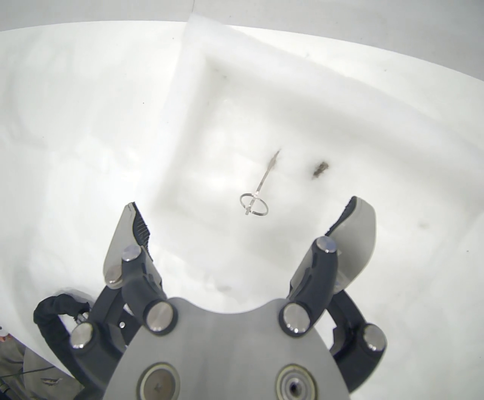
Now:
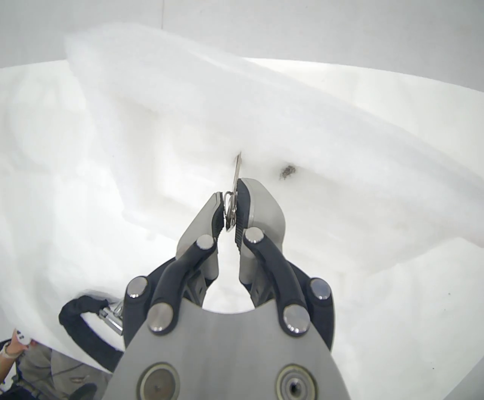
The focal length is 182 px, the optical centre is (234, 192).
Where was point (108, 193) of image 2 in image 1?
[108, 179]
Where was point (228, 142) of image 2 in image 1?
[260, 130]
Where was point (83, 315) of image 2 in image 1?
[60, 316]
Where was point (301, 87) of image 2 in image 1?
[358, 73]
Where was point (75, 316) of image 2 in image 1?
[51, 315]
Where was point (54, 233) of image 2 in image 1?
[41, 219]
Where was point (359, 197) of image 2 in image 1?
[413, 216]
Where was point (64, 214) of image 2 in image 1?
[55, 198]
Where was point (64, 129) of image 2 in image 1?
[69, 100]
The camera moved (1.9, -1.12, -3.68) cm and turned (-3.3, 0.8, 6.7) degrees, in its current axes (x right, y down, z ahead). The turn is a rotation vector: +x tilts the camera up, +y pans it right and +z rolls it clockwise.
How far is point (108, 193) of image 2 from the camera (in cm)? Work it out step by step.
In image 1: (108, 179)
Lens distortion: small
With the camera's turn undone = (108, 179) rotated by (3.3, -0.8, -6.7) degrees = (102, 183)
Shift in y = 183 - 193 = -10 px
Pixels from centre = 183 - 192 = -9 px
Depth = (focal length * move down - pixels from centre * move ahead) / shift = (182 * (-1.12) - (-9) * (-3.68)) / (-10) = (-203.84 - 33.12) / (-10) = -236.96 / (-10) = 23.7 cm
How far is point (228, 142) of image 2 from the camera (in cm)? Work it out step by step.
In image 1: (260, 130)
Lens distortion: small
With the camera's turn undone = (260, 130) rotated by (3.3, -0.8, -6.7) degrees = (250, 116)
Shift in y = 116 - 142 = -26 px
Pixels from centre = 116 - 192 = -76 px
Depth = (focal length * move down - pixels from centre * move ahead) / shift = (182 * (-1.12) - (-76) * (-3.68)) / (-26) = (-203.84 - 279.68) / (-26) = -483.52 / (-26) = 18.6 cm
